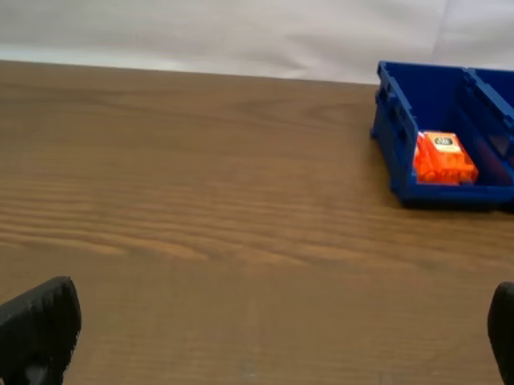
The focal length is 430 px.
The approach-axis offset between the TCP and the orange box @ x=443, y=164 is 26.9 centimetres.
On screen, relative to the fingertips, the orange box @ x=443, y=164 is higher.
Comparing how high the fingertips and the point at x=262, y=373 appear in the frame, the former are higher.
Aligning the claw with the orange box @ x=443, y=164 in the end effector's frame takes 13.2 centimetres to the right and 10.5 centimetres down.
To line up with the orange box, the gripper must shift right.
